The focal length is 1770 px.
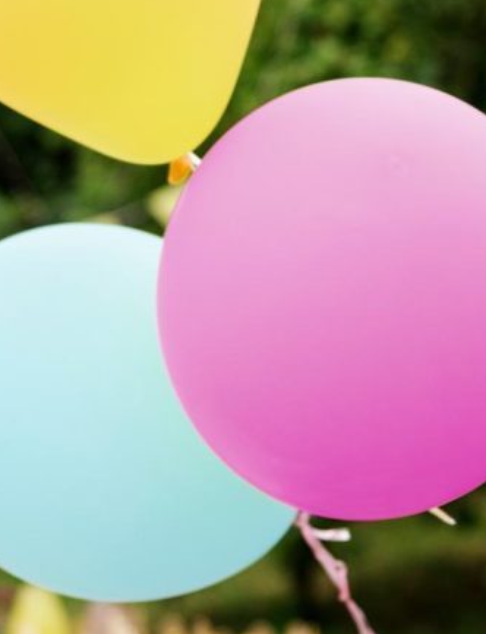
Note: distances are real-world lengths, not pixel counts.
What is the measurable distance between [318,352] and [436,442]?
0.14 meters

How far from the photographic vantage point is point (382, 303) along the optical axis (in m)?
1.46

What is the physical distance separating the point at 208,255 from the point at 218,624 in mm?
6710

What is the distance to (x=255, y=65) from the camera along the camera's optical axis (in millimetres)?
7732

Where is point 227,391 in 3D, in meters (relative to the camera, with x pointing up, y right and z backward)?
(-0.06, -0.01, -1.50)

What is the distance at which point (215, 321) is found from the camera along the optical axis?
4.91 ft

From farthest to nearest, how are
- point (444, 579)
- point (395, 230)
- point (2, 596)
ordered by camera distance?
point (444, 579)
point (2, 596)
point (395, 230)

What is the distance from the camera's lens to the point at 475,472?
1572 mm

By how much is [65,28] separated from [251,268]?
0.85 feet

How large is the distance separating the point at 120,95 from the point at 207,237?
0.49 ft

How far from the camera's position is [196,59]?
1.55 metres

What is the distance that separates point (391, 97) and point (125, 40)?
9.2 inches

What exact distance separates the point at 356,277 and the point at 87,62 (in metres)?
0.30

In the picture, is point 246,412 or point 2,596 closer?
point 246,412

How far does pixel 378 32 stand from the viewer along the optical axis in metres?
7.36

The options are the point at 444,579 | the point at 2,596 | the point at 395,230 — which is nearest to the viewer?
the point at 395,230

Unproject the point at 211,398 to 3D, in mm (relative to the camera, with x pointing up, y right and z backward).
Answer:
(-70, -27, -1521)

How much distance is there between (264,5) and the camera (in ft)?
26.9

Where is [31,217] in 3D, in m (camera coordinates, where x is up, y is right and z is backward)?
(0.54, -1.14, -9.49)

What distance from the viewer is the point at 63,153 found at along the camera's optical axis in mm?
12010

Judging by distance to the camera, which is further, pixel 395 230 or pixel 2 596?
pixel 2 596

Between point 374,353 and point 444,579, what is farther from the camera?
point 444,579

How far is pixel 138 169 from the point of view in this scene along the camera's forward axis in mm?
7717
